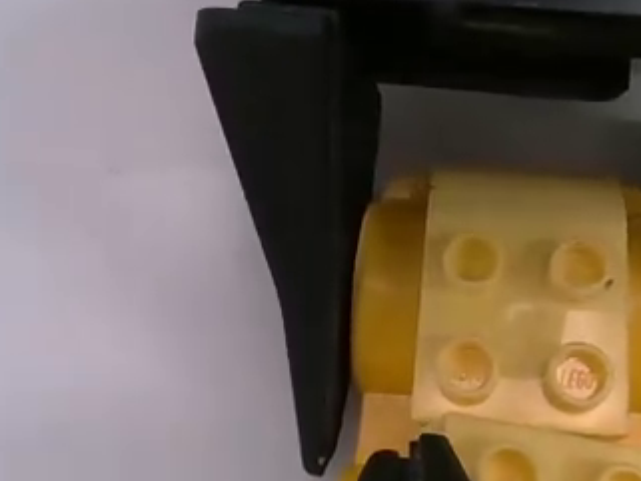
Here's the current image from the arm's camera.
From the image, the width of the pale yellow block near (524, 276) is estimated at 31 mm.
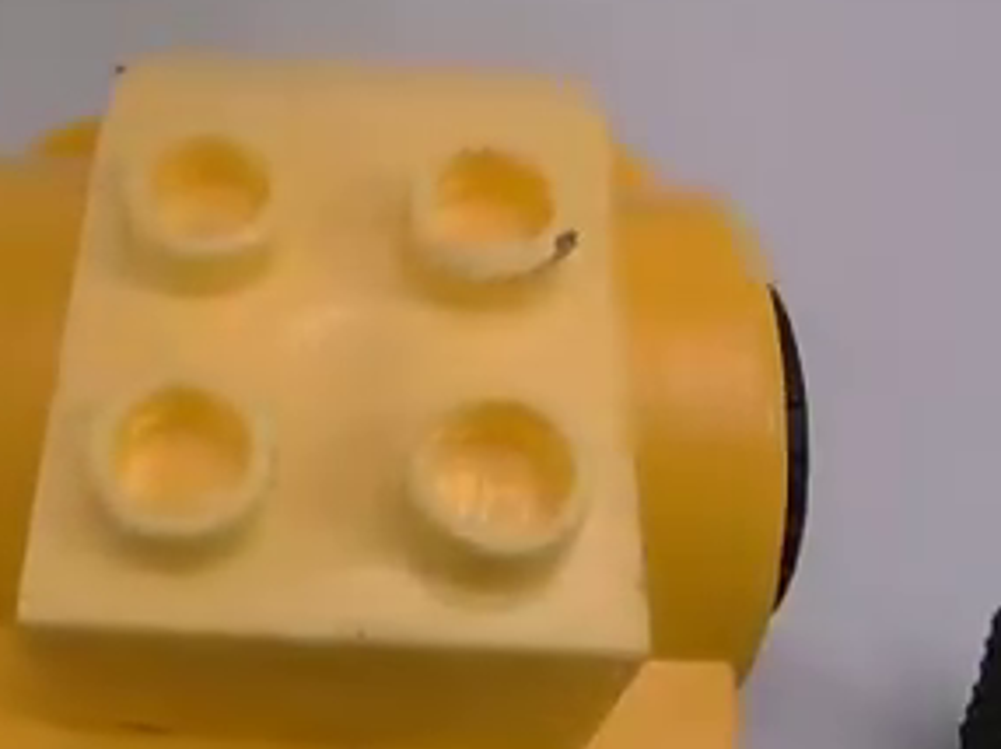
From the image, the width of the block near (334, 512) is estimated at 32 mm.
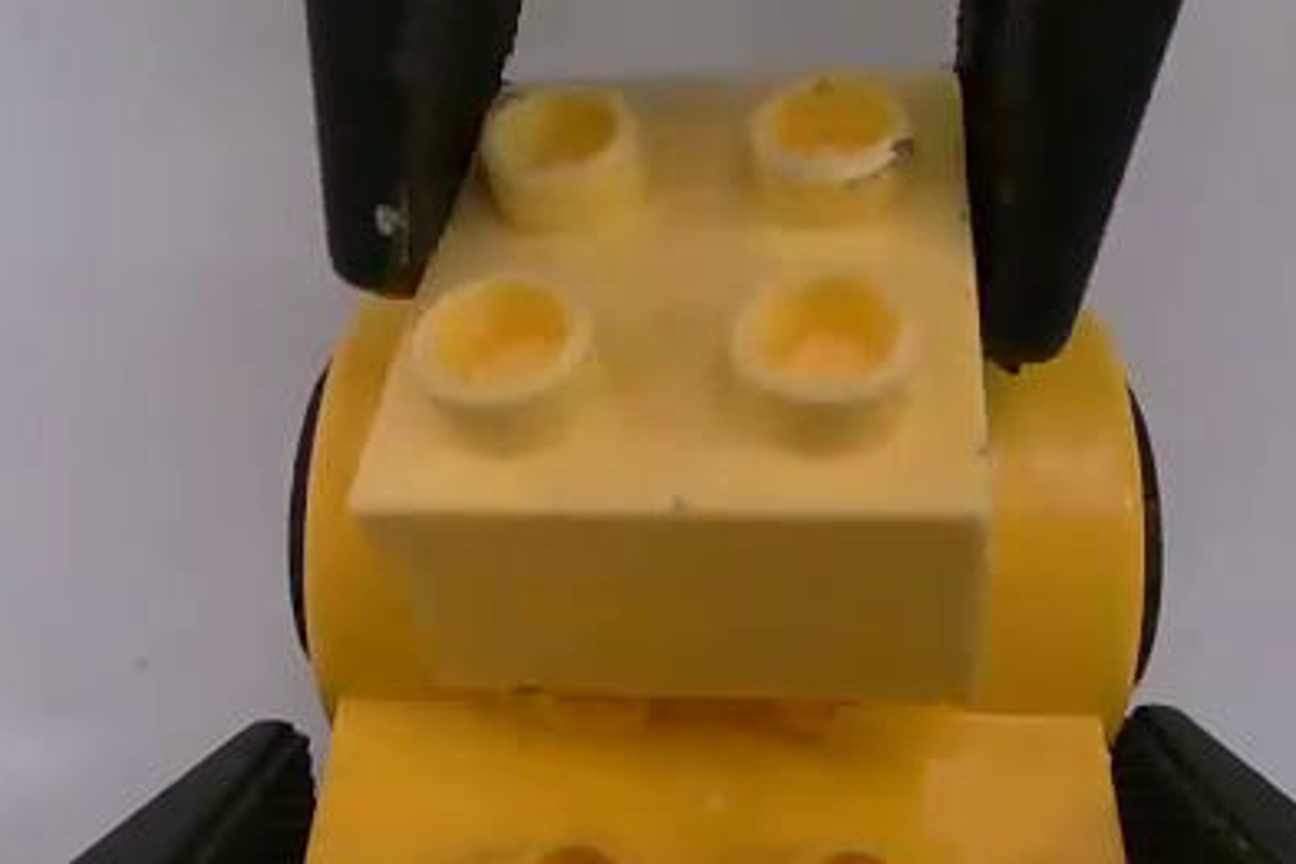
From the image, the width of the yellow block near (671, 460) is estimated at 32 mm.
